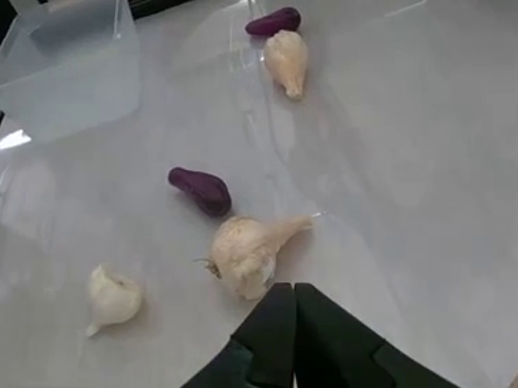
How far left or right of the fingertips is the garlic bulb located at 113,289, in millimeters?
Left: 89 millimeters.

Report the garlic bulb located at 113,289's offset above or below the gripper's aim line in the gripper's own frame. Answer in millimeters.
Down: 67 millimeters.

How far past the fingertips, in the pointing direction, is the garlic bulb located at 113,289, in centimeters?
12.3 centimeters.

